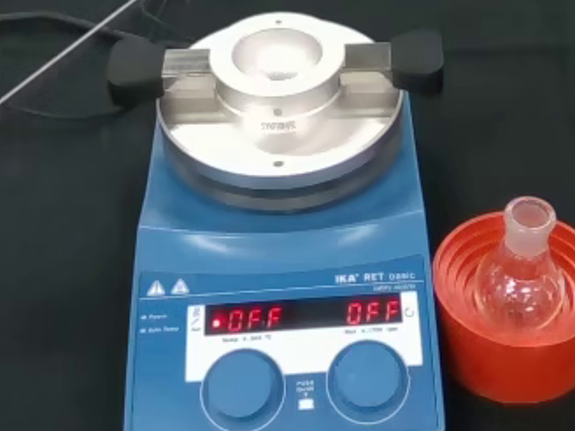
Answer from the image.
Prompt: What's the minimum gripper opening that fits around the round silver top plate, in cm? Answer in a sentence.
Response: The real-world width of the round silver top plate is close to 10.2 cm.

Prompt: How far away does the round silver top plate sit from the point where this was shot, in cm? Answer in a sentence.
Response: From where the picture was taken, the round silver top plate is about 59.0 cm away.

